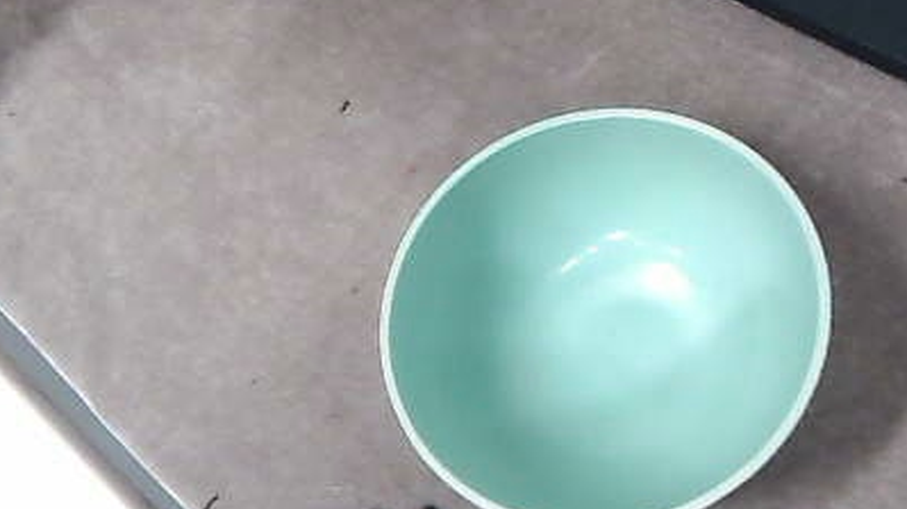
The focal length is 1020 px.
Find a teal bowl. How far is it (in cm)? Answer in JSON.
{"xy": [603, 321], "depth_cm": 32.9}
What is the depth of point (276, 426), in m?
0.365
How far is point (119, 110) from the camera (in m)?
0.445
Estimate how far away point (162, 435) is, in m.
0.381
